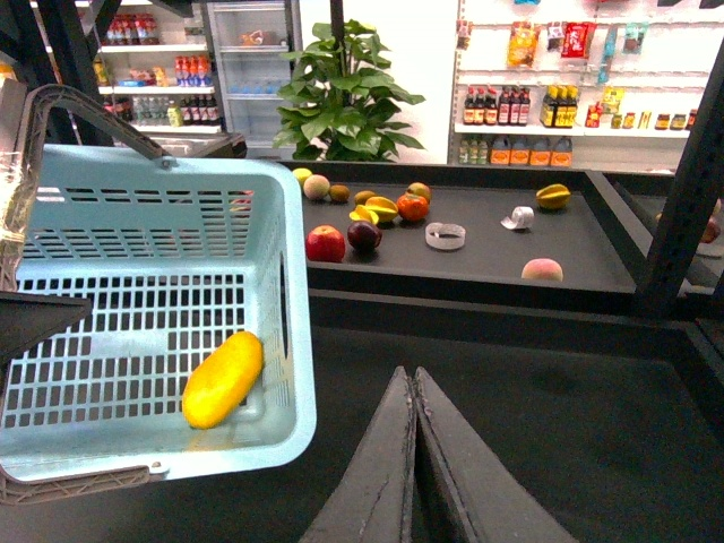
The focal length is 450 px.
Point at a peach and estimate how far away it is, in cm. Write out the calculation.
Location: (542, 270)
Opposite edges: (523, 268), (562, 270)
Size in pixels = sqrt((562 - 523)**2 + (270 - 268)**2) = 39 px
Actual size ~ 7.8 cm
Depth = focal length * actual size / size in pixels = 450 * 7.8 / 39 = 90.0 cm
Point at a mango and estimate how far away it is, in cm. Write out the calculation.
Location: (223, 379)
Opposite edges: (186, 418), (261, 343)
Size in pixels = sqrt((261 - 186)**2 + (418 - 343)**2) = 106 px
Actual size ~ 11.7 cm
Depth = focal length * actual size / size in pixels = 450 * 11.7 / 106 = 49.7 cm
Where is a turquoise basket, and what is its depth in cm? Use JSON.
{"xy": [148, 284], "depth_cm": 59.0}
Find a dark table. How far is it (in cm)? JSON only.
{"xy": [588, 430], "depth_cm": 63.1}
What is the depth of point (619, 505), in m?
0.538
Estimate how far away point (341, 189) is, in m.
1.322
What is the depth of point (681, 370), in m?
0.712
